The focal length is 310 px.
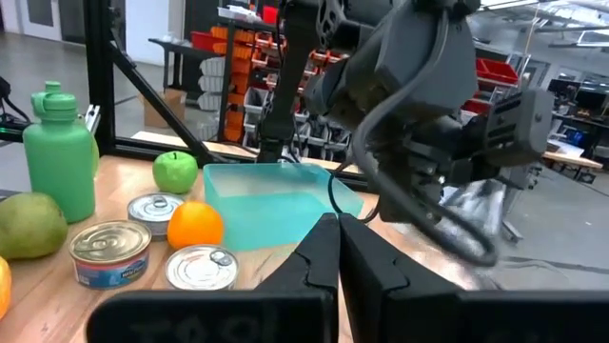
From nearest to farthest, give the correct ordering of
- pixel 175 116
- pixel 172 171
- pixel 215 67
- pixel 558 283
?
pixel 172 171
pixel 175 116
pixel 558 283
pixel 215 67

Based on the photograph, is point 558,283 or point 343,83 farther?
point 558,283

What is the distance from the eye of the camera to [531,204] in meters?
3.42

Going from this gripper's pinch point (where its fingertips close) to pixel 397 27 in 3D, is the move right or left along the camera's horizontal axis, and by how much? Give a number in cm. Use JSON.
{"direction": "right", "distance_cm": 4.2}

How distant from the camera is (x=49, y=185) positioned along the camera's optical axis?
1.362ft

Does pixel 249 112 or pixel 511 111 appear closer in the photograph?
pixel 511 111

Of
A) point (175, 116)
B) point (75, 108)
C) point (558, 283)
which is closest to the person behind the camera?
point (75, 108)

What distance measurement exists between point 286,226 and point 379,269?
43.4 cm

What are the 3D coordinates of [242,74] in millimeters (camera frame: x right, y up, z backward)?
(-529, 816, -2562)

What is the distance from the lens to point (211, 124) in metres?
2.89

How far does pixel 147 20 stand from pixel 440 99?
5386mm

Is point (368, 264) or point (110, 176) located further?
point (110, 176)

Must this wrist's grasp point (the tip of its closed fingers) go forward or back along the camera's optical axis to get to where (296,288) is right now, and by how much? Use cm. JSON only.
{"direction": "back", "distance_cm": 5.1}

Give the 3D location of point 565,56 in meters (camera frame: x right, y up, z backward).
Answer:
(3.807, 1.705, -4.485)

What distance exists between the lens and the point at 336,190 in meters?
0.62

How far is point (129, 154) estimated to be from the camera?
0.69m

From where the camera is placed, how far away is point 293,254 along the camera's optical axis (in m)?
0.07

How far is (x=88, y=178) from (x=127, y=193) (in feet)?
0.35

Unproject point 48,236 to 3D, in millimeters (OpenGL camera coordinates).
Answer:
(-311, -77, -369)

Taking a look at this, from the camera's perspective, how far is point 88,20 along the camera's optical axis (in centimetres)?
56.8

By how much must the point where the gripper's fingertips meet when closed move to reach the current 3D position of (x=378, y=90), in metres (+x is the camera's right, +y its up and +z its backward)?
(0.035, 0.071, -0.086)

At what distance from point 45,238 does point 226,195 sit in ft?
0.95

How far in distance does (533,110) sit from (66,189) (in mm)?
539

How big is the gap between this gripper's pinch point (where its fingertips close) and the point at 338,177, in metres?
0.67

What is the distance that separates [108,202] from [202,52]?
9.660 ft

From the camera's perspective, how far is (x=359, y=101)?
8.56 inches

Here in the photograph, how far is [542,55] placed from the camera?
4581 millimetres
